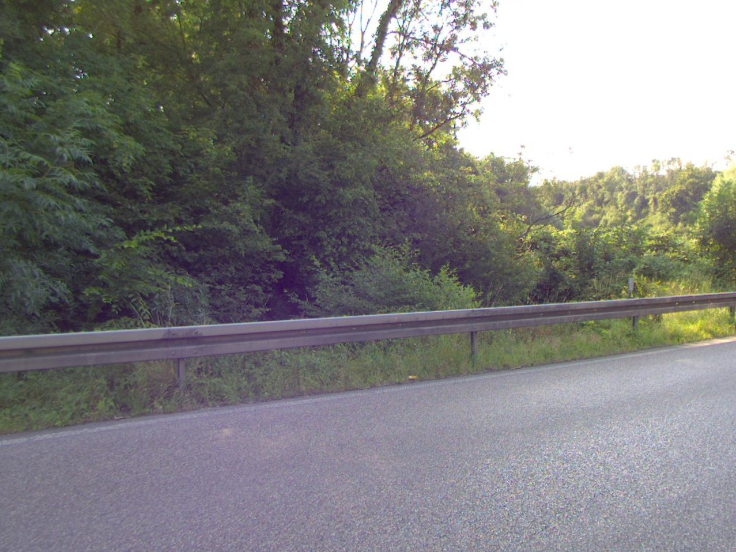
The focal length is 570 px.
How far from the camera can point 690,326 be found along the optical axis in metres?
11.0

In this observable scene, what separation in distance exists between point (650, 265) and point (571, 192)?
6.72m

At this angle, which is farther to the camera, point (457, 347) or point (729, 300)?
point (729, 300)

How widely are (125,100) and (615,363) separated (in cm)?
866

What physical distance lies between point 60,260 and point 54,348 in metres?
3.32

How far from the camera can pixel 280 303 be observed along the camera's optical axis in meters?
15.8

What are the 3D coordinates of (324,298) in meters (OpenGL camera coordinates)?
(-0.86, -0.44, -11.51)

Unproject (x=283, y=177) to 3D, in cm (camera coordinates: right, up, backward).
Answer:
(-238, 270, -1615)

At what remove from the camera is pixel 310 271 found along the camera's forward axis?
50.4 feet

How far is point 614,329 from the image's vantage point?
9.95 metres

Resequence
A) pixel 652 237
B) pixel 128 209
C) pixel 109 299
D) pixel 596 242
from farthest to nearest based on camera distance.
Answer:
pixel 652 237 → pixel 596 242 → pixel 128 209 → pixel 109 299

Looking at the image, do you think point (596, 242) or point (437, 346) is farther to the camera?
point (596, 242)

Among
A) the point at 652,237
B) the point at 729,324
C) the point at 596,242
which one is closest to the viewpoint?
the point at 729,324

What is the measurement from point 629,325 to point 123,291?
8.45 meters

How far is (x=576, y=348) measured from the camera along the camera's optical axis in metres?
8.84

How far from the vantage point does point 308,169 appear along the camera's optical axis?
534 inches

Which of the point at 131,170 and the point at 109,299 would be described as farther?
the point at 131,170

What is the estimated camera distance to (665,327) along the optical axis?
10621mm

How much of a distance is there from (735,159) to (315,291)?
150 feet

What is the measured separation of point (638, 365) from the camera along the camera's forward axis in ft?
25.1

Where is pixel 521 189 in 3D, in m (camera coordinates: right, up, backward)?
(7.18, 3.88, -26.02)

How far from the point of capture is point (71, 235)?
8218 millimetres

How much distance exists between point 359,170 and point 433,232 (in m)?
2.72
